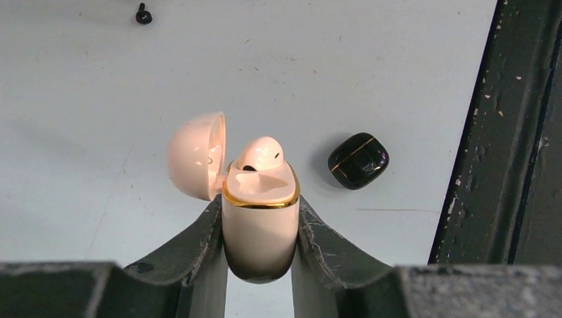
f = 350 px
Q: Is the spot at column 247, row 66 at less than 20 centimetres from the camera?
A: no
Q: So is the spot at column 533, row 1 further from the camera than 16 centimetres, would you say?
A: yes
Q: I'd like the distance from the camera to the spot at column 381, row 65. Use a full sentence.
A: The camera depth at the spot at column 381, row 65 is 37.2 centimetres.
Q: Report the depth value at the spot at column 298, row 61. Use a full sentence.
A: The z-distance from the camera to the spot at column 298, row 61 is 37.9 centimetres.
